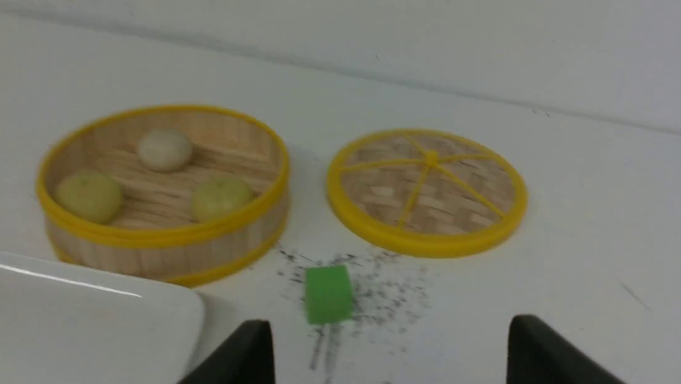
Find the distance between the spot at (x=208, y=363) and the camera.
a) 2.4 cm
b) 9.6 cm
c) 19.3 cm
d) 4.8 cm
b
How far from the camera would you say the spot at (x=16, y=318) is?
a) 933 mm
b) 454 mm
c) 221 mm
b
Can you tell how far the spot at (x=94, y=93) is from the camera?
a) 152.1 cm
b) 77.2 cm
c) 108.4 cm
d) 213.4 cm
b
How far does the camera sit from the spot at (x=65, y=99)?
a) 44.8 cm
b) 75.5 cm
b
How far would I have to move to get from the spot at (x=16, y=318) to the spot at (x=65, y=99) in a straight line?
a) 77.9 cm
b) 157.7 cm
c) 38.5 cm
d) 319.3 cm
c
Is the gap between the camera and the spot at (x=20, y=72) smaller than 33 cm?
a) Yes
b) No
b
